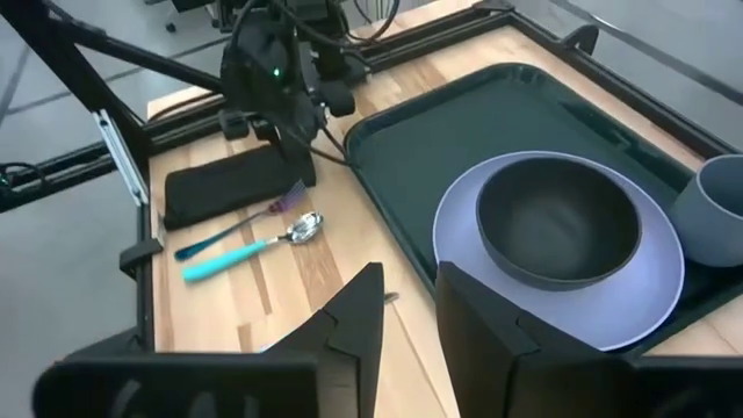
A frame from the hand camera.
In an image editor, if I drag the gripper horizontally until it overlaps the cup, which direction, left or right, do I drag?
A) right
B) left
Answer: A
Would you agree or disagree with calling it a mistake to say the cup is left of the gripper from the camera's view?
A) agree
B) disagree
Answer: A
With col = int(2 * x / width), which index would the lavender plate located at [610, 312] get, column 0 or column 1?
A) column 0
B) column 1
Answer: B
